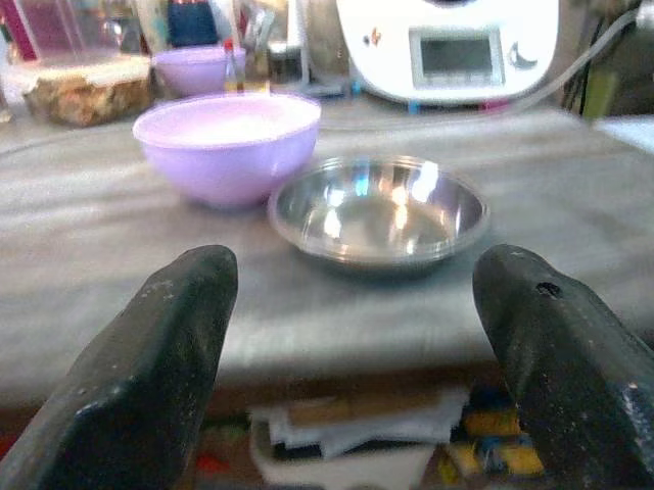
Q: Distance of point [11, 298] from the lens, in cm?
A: Along the camera's viewing axis, point [11, 298] is 24.4 centimetres out.
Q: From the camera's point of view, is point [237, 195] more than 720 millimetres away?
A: no
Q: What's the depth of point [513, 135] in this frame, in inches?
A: The distance between the lens and point [513, 135] is 18.1 inches.
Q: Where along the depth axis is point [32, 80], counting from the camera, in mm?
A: In this image, the depth of point [32, 80] is roughly 513 millimetres.
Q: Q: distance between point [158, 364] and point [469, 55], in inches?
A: The 3D distance between point [158, 364] and point [469, 55] comes to 23.0 inches.
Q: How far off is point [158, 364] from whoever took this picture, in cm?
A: The z-distance from the camera to point [158, 364] is 6.1 centimetres.
